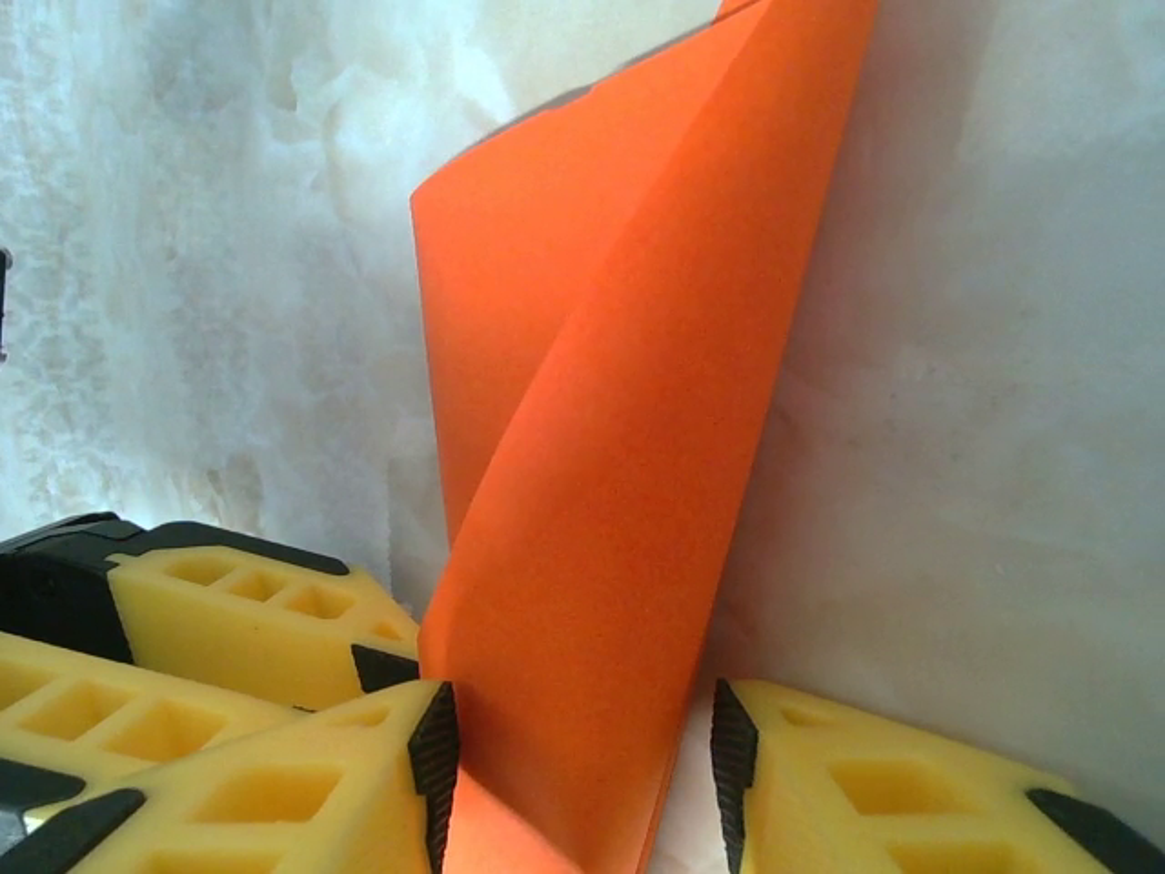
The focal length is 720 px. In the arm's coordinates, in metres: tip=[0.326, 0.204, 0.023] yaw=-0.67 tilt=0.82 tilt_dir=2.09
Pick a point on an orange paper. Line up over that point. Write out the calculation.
Orange paper: pixel (552, 259)
Spot straight below the gripper: (587, 715)
Error right in the image ≈ -0.014 m
Error up in the image ≈ 0.059 m
Image right, in the arm's axes = (cos(yaw), sin(yaw)) = (cos(-0.67), sin(-0.67)) = (0.784, -0.621)
Image up, in the arm's axes = (-sin(yaw), cos(yaw)) = (0.621, 0.784)
Move = error right · image right + error up · image up = -0.014 · (0.784, -0.621) + 0.059 · (0.621, 0.784) = (0.026, 0.055) m
Goal = tip + move = (0.326, 0.204) + (0.026, 0.055) = (0.352, 0.259) m
Distance to move = √(0.026² + 0.055²) = 0.061 m
Lined up to begin with (within 0.02 m)? 0.061 ≥ 0.02, so no
